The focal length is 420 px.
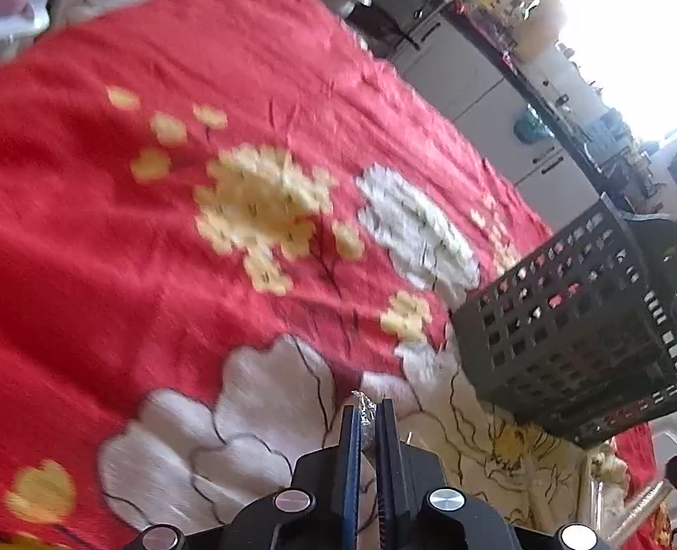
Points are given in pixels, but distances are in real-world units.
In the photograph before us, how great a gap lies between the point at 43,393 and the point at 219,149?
0.131 m

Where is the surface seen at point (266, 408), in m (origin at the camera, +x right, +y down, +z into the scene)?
(-0.022, 0.040, 0.124)

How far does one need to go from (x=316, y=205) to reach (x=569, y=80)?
93.14 inches

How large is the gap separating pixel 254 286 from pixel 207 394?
0.060 metres

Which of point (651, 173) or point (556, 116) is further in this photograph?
point (651, 173)

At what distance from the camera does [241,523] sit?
0.214ft

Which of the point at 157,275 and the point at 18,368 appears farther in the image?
the point at 157,275

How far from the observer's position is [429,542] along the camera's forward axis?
64mm

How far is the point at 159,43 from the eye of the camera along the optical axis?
0.659ft

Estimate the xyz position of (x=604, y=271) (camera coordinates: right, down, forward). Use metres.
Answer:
(0.130, -0.005, 0.179)

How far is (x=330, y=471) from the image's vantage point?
3.38 inches

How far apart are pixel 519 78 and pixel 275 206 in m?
1.816

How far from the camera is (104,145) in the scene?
0.474 ft

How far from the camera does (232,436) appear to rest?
11.1cm

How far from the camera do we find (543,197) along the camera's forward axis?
1.741m

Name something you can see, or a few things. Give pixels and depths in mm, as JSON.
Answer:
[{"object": "dark plastic lattice utensil basket", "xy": [567, 329], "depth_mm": 183}]

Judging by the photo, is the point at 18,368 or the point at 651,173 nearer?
the point at 18,368

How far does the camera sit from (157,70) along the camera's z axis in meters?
0.186
